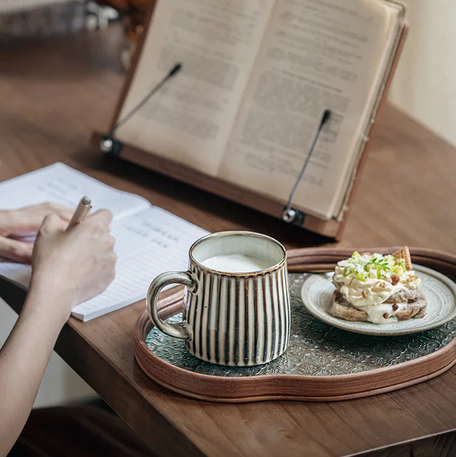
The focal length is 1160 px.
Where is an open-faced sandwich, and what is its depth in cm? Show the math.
Location: (377, 288)
Endpoints: (336, 287), (421, 289)
Size in the image = √((421 - 336)² + (289 - 287)²) = 85 px
Physical size ≈ 7.4 cm
Distance = focal length × physical size / size in the image = 1160 × 7.4 / 85 = 101.0 cm
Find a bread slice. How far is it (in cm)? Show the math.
Location: (363, 316)
Endpoints: (329, 308), (425, 310)
Size in the image = √((425 - 329)² + (310 - 308)²) = 96 px
Physical size ≈ 8.3 cm
Distance = focal length × physical size / size in the image = 1160 × 8.3 / 96 = 100.3 cm
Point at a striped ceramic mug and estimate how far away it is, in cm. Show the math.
Location: (231, 299)
Endpoints: (220, 364), (244, 231)
Size in the image = √((244 - 220)² + (364 - 231)²) = 135 px
Physical size ≈ 11.1 cm
Distance = focal length × physical size / size in the image = 1160 × 11.1 / 135 = 95.4 cm
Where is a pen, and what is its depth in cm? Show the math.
Location: (80, 212)
Endpoints: (68, 229), (89, 198)
Size in the image = √((89 - 68)² + (229 - 198)²) = 37 px
Physical size ≈ 3.6 cm
Distance = focal length × physical size / size in the image = 1160 × 3.6 / 37 = 112.9 cm
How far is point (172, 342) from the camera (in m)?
1.011
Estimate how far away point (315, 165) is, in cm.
122.5
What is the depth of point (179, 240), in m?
1.211
